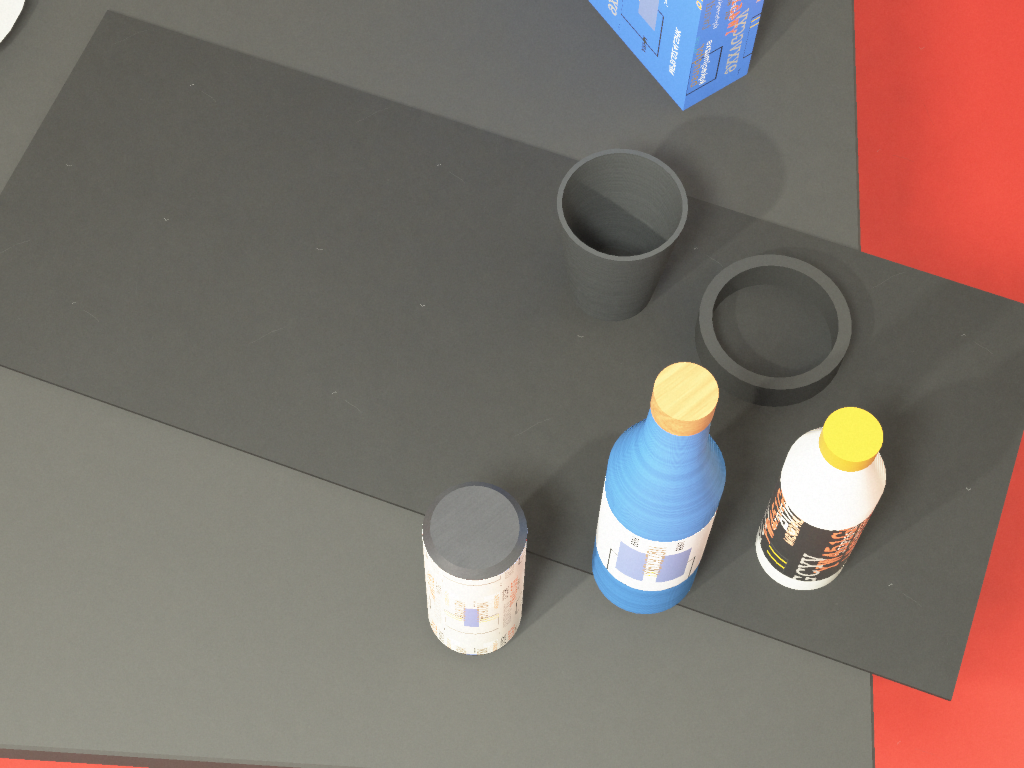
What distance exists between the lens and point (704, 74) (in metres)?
1.151

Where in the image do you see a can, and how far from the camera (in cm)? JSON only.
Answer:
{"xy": [474, 566], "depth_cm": 89.4}

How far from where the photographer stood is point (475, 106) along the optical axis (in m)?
1.174

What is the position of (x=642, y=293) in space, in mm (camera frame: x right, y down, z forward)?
(78, -54, 1072)

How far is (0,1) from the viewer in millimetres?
1187

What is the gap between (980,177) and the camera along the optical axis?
188.4cm

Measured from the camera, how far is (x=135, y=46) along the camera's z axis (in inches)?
46.71

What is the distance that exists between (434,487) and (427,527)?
15.0 cm

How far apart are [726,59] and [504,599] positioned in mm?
411

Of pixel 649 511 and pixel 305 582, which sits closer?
pixel 649 511

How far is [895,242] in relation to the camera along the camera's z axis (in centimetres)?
184.8

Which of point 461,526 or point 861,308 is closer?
point 461,526

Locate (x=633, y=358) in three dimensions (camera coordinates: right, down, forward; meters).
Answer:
(0.074, -0.015, 1.093)

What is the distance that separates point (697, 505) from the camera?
2.929 feet

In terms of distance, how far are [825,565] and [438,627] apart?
0.217 meters

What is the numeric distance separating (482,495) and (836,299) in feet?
0.966

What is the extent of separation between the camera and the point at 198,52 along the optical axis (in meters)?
1.185

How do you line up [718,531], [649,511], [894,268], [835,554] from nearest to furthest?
[649,511], [835,554], [718,531], [894,268]
